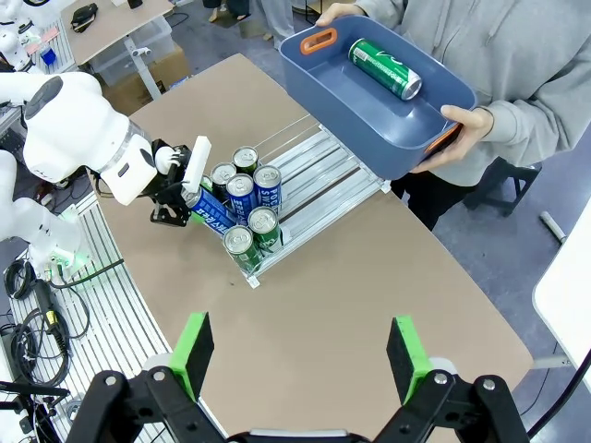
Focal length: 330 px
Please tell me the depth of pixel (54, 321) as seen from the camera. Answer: about 75.3cm
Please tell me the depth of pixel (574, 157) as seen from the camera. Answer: about 178.4cm
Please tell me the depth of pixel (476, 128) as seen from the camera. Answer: about 41.1cm
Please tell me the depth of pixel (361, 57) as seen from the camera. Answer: about 51.3cm
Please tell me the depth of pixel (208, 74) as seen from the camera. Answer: about 93.0cm
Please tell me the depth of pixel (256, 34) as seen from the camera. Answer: about 228.5cm
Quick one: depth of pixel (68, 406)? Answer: about 67.8cm
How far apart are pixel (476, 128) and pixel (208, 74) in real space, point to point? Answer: about 81.3cm
